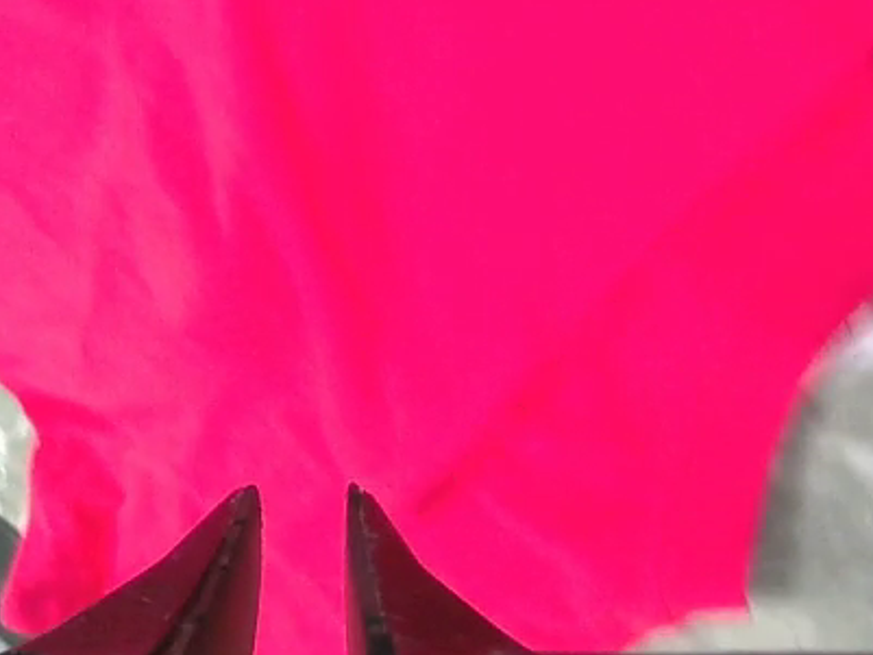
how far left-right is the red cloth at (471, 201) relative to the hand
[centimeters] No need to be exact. right: 4
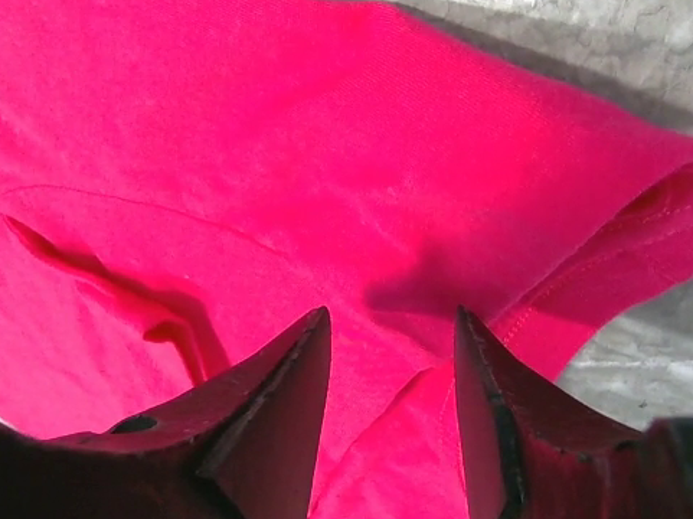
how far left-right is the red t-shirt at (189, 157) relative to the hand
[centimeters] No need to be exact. left: 7
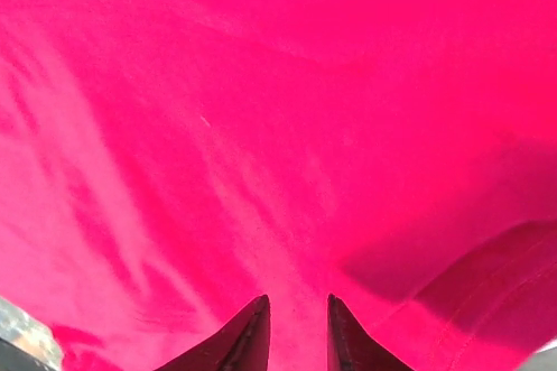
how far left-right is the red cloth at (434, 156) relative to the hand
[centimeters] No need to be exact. right: 4
